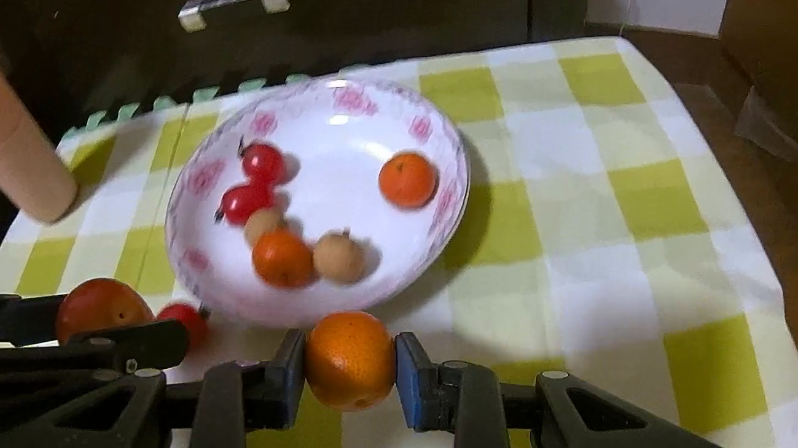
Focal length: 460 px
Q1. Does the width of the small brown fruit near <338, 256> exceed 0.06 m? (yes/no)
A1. no

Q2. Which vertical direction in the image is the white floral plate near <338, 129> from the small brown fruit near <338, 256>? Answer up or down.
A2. up

